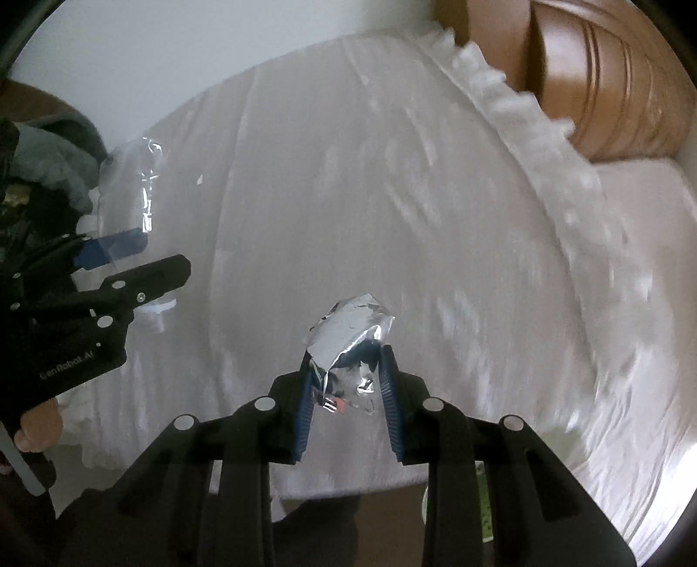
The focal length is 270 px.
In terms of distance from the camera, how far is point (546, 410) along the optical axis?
5.50 inches

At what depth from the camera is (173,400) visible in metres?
0.20

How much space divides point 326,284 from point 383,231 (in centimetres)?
5.9

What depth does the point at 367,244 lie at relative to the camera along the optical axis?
200 millimetres

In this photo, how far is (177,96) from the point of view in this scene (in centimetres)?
31.7

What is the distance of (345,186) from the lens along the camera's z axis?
21.9 centimetres

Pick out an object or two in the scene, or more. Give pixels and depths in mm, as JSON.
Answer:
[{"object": "foil wrapper", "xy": [349, 332], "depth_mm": 109}, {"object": "bed", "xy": [349, 175], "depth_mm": 222}, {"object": "bottle", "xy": [126, 192], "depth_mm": 305}]

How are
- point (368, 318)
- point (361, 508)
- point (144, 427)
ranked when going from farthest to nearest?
point (144, 427)
point (361, 508)
point (368, 318)

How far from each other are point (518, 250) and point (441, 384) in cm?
11.5

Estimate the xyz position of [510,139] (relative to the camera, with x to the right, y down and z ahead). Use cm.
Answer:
(15.9, -14.5, 19.9)

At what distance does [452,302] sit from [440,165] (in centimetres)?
12.1

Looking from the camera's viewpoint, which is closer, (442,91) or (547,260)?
(547,260)

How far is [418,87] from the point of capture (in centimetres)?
24.1

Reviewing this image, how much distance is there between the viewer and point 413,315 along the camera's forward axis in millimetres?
180

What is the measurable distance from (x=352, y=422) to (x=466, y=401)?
0.08 m

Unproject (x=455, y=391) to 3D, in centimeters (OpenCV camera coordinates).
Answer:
(7.2, 6.9, 16.0)

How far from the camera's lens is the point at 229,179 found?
0.25m

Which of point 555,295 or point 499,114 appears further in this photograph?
point 499,114
